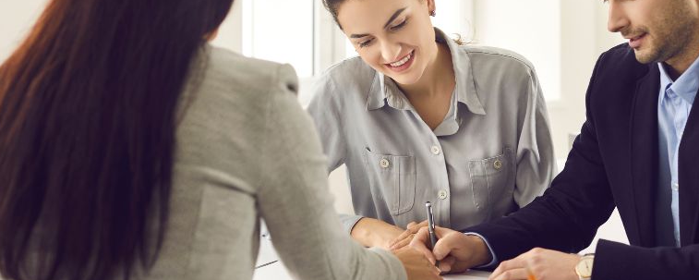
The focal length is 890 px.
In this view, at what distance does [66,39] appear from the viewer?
0.86 metres

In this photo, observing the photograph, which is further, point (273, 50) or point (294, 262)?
point (273, 50)

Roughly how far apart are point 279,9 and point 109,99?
2.57m

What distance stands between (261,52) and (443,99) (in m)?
1.43

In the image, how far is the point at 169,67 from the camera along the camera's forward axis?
85 cm

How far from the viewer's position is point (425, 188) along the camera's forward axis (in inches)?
75.9

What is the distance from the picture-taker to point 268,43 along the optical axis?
3.32 m

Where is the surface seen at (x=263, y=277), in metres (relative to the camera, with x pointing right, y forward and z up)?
(-0.15, 1.54, -0.24)

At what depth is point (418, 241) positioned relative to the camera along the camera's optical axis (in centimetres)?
160

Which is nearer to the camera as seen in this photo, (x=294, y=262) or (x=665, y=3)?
(x=294, y=262)

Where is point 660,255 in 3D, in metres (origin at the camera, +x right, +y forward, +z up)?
(0.45, 1.26, -0.17)

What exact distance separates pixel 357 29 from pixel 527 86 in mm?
404

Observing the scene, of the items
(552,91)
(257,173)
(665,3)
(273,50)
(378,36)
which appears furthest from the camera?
(552,91)

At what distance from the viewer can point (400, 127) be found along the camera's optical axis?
6.41 feet

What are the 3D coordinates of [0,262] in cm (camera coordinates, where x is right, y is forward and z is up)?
(-34, 88, -12)

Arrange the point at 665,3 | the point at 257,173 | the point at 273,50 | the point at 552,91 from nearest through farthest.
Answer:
the point at 257,173 → the point at 665,3 → the point at 273,50 → the point at 552,91

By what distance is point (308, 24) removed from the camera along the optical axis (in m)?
3.51

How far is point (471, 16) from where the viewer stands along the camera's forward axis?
14.7 ft

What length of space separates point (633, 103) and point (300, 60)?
2041 mm

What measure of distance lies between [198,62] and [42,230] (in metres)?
0.22

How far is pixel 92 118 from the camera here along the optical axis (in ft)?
2.72

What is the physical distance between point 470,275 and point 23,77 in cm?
88

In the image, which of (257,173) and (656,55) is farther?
(656,55)
